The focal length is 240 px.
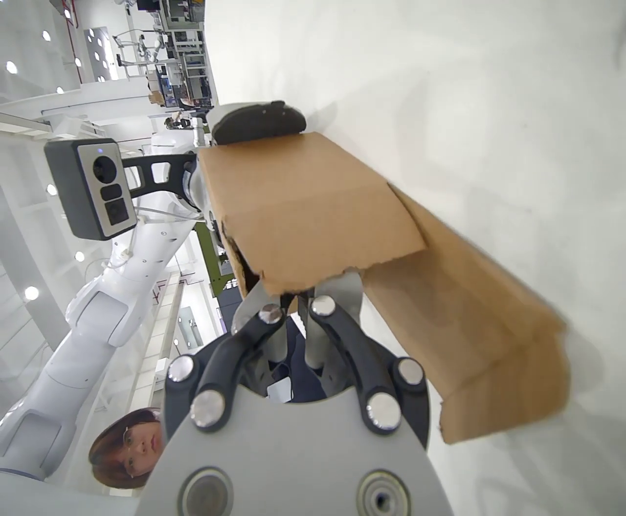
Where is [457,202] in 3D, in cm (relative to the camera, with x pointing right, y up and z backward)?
(5.2, 1.5, -7.6)

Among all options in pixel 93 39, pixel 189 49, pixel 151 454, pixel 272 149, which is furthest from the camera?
pixel 93 39

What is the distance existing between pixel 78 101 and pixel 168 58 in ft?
7.188

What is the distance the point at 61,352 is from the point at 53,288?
576.7cm

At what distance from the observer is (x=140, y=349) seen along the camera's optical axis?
545.9 centimetres

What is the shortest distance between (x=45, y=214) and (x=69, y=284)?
148.2 centimetres

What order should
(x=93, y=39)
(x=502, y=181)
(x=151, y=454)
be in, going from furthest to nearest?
(x=93, y=39), (x=151, y=454), (x=502, y=181)

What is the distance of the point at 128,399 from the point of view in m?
4.589

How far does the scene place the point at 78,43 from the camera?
454.2 cm

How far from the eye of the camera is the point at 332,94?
4.98 inches

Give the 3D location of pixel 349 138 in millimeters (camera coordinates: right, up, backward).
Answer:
(25, 59, -124)

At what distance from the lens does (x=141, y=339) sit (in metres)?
5.613

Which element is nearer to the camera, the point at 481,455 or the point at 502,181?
the point at 502,181

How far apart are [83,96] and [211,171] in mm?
6929

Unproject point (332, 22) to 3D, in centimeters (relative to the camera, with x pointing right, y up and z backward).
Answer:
(1.5, 11.0, -10.7)

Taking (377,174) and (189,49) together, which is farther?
(189,49)

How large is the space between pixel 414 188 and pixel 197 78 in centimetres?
585.2

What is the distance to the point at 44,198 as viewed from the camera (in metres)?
4.385

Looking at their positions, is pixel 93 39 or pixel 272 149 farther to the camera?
pixel 93 39

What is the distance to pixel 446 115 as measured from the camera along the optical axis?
0.071 metres

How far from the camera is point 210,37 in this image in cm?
43.7

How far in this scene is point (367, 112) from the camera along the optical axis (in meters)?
0.105

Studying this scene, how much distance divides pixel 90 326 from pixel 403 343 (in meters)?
0.494
